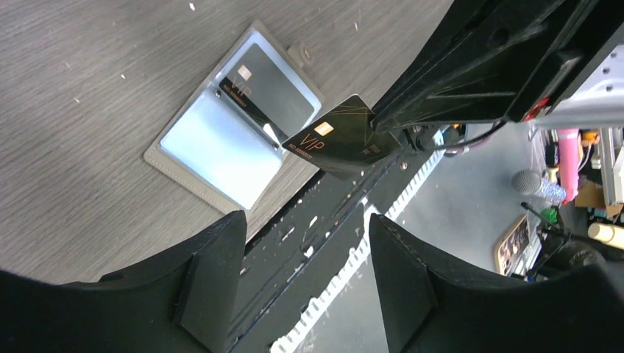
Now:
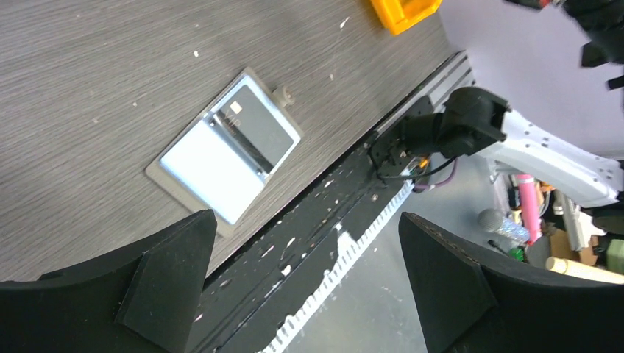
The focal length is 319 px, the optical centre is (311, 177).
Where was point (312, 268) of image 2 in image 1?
[336, 248]
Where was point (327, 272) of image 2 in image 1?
[352, 250]
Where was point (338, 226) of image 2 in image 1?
[363, 201]
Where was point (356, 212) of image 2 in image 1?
[384, 183]
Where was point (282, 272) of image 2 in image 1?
[305, 254]
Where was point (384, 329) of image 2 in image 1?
hidden
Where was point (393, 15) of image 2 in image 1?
out of view
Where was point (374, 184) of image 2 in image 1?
[403, 151]
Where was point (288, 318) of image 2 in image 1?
[312, 300]
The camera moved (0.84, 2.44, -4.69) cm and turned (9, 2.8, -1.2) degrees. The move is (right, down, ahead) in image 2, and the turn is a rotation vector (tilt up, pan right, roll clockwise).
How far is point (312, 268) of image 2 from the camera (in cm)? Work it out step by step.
Match in image 1: (336, 248)
Lens distortion: small
Without the rotation = (336, 248) rotated by (-9, -2.8, 1.2) degrees = (319, 303)
Shift in y = 303 - 268 = 35 px
Pixels from centre = 303 - 177 = 126 px
Depth = (focal length * move down - pixels from centre * move ahead) / shift = (319 * 2.44 - 126 * (-4.69)) / 35 = (778.36 - (-590.94)) / 35 = 1369.3 / 35 = 39.1 cm
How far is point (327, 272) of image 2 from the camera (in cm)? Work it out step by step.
Match in image 1: (352, 250)
Lens distortion: small
Without the rotation = (352, 250) rotated by (-9, -2.8, 1.2) degrees = (336, 305)
Shift in y = 305 - 272 = 33 px
Pixels from centre = 305 - 177 = 128 px
Depth = (focal length * move down - pixels from centre * move ahead) / shift = (319 * 2.44 - 128 * (-4.69)) / 33 = (778.36 - (-600.32)) / 33 = 1378.68 / 33 = 41.8 cm
